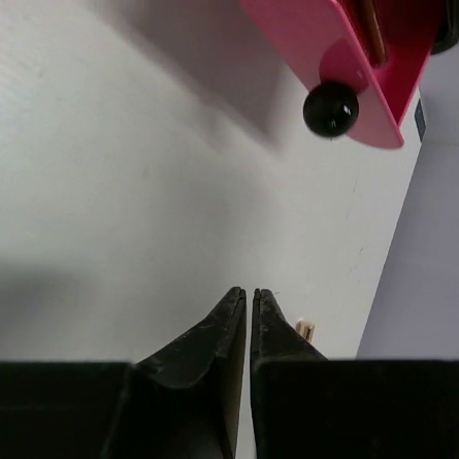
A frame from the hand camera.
### Looking at the dark round drawer knob at <330, 110>, how wide is it?
2.8cm

